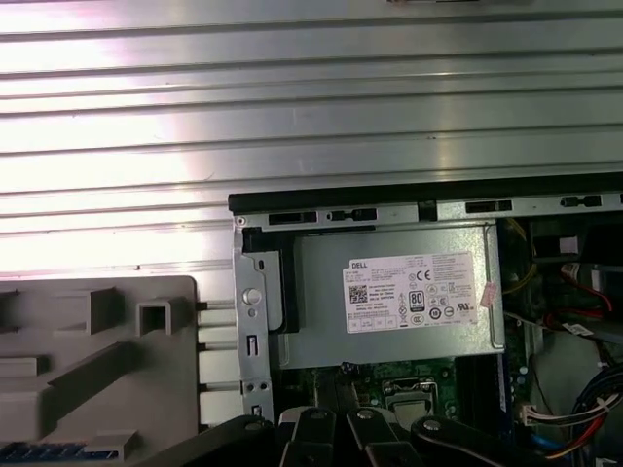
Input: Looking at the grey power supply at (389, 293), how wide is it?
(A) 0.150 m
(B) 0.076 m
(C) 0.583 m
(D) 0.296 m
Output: B
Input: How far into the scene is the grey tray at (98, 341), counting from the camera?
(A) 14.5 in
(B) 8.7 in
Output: A
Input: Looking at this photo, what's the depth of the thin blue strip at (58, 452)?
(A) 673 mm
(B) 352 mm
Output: B
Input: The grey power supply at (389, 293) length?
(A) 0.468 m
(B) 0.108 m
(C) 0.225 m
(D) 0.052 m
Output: B
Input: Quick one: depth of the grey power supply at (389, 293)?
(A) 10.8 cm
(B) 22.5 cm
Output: B
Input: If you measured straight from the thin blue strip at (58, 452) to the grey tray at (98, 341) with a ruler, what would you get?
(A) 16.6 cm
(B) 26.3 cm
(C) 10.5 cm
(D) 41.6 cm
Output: C
